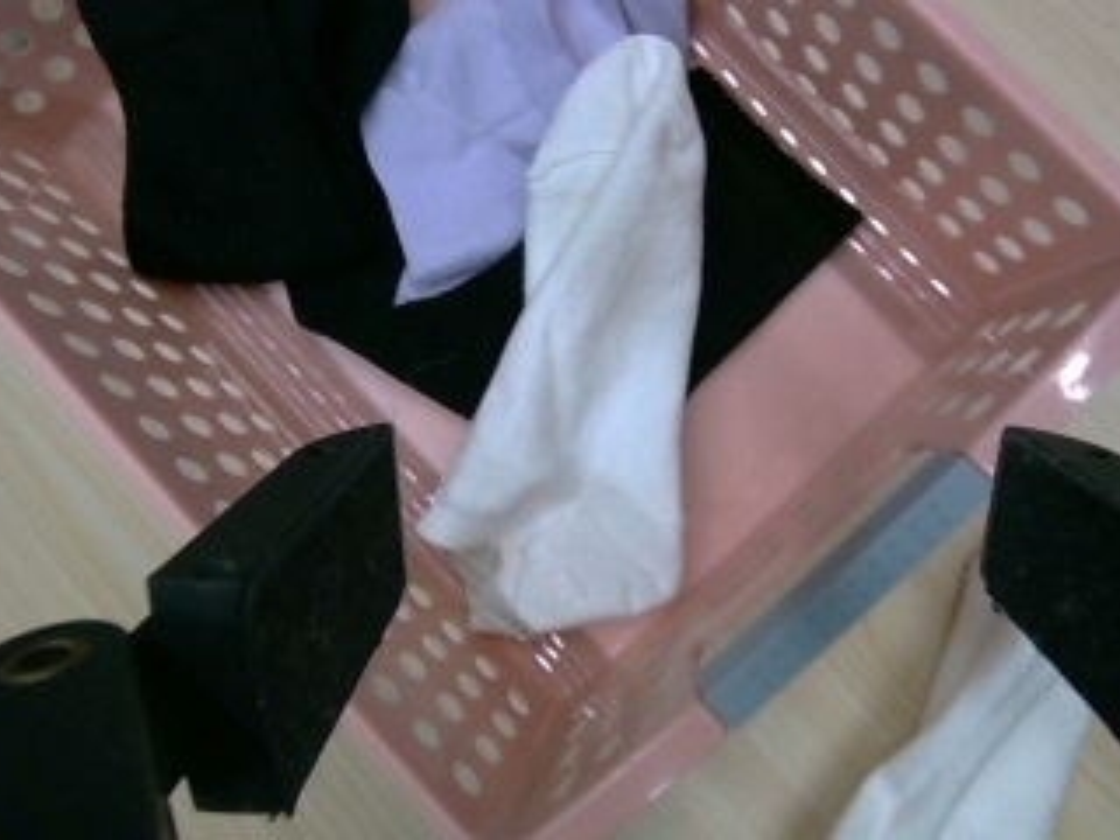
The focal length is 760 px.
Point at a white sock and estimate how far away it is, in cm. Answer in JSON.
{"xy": [554, 516], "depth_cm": 23.3}
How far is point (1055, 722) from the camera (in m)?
0.226
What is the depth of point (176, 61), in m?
0.229
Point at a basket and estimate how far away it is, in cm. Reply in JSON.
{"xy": [988, 295], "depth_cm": 23.2}
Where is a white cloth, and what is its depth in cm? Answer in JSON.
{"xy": [971, 785], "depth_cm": 22.6}
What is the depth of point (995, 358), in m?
0.193
